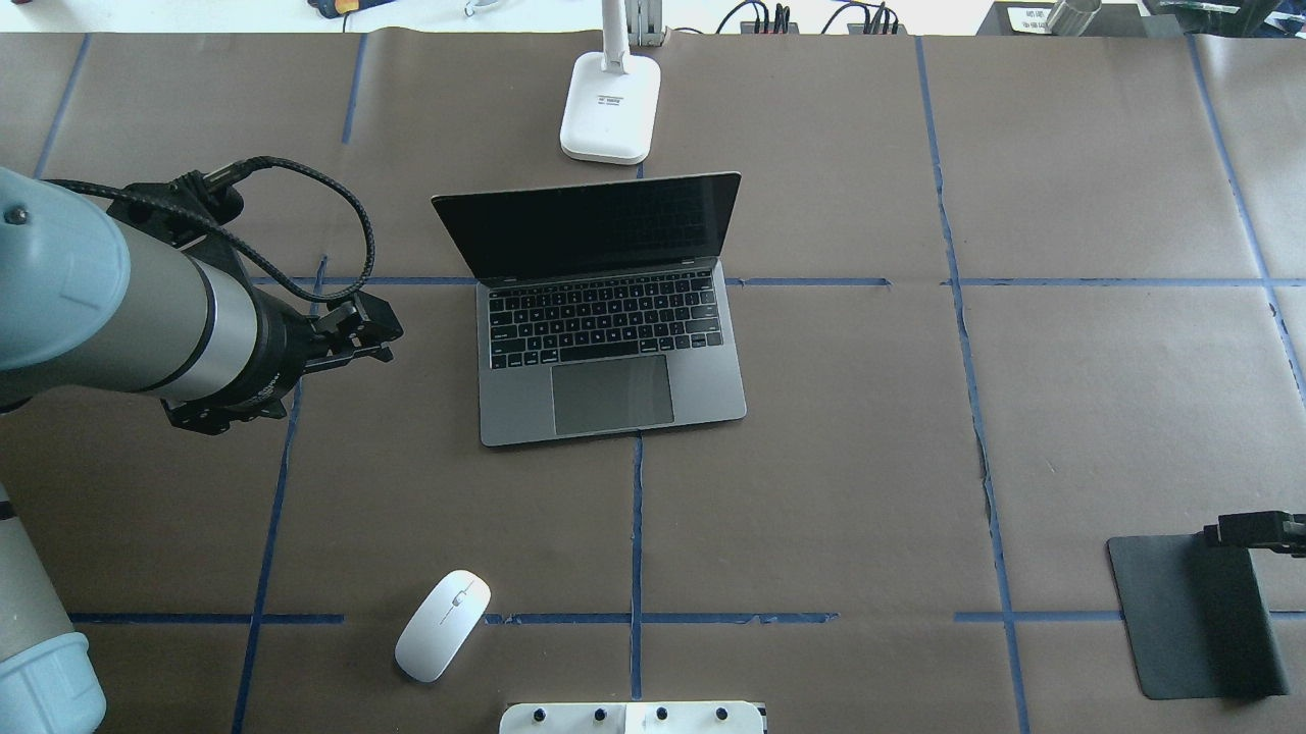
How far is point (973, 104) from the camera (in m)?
1.00
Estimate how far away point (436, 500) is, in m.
0.80
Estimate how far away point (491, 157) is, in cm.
96.6
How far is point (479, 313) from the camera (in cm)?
87.1
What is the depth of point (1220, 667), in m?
0.74
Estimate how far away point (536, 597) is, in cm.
76.2
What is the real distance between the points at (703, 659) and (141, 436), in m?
0.68
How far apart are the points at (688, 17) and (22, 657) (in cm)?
118.9
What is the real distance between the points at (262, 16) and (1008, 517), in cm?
134.8
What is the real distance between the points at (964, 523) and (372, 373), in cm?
70.4
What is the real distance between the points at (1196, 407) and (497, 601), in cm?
84.1
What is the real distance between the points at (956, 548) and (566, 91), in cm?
76.4
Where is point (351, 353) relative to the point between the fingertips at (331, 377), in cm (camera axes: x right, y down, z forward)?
4.2, -1.8, -6.1
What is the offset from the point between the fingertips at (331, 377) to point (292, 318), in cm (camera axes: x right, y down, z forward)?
3.5, -3.8, -12.9
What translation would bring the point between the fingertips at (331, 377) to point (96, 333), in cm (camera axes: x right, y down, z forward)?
3.4, -2.2, -27.9
